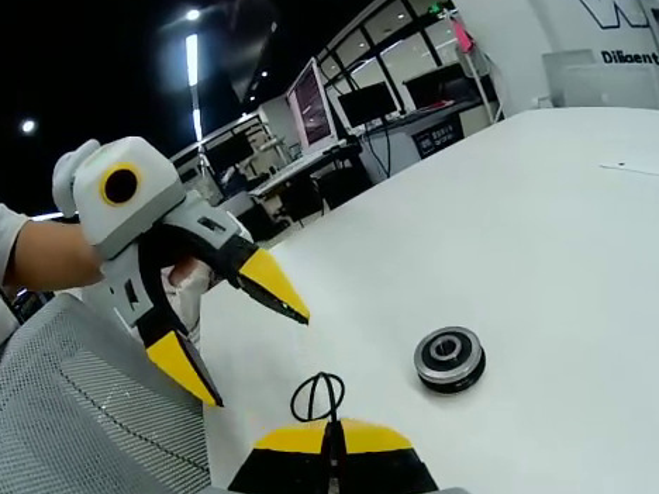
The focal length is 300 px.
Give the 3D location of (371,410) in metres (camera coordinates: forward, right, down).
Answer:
(0.164, 0.027, 0.101)

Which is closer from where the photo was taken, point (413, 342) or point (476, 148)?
point (413, 342)

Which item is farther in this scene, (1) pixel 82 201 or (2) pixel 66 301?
(2) pixel 66 301

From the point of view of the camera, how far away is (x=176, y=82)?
3.12 m

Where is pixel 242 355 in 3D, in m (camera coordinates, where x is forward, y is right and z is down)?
(0.287, -0.090, 0.112)

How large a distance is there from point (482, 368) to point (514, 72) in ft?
8.35

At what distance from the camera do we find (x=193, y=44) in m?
2.14

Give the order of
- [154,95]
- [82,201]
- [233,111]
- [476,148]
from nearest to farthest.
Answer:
[82,201] → [476,148] → [154,95] → [233,111]

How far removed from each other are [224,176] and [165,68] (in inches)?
66.76

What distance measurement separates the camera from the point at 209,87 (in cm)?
371.2

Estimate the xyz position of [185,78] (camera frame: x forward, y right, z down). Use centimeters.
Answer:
(313.2, -184.2, -227.2)

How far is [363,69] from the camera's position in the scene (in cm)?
404.0

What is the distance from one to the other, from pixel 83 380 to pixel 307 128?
859 mm

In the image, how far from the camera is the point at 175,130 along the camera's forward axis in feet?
13.86

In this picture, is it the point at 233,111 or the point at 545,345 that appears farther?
the point at 233,111

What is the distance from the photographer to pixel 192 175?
4.64 meters

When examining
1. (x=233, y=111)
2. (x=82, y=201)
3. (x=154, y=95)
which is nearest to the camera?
(x=82, y=201)

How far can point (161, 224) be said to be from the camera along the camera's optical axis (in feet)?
0.61

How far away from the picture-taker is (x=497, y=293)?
0.20 metres

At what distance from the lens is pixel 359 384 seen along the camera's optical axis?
0.19m

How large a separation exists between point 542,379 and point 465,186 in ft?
1.16

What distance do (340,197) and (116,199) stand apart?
7.847 ft
